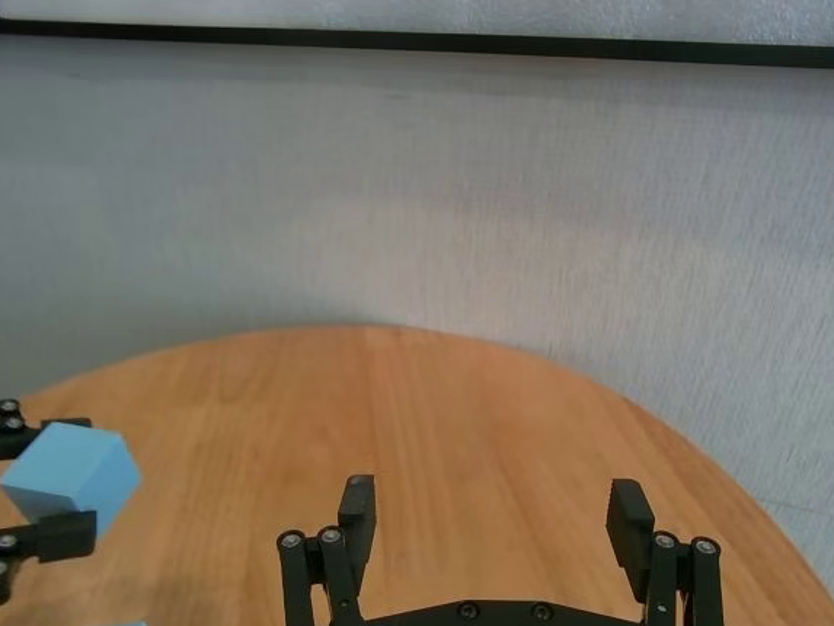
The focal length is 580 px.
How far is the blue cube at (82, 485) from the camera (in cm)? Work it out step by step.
Actual span ≈ 4.3 cm
Opposite edges: (35, 441), (116, 516)
Span in pixels = √((116 - 35)² + (516 - 441)²) = 110 px
Depth = focal length × actual span / span in pixels = 580 × 4.3 / 110 = 22.7 cm
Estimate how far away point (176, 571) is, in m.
0.310
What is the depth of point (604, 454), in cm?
39.3
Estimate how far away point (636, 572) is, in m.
0.145
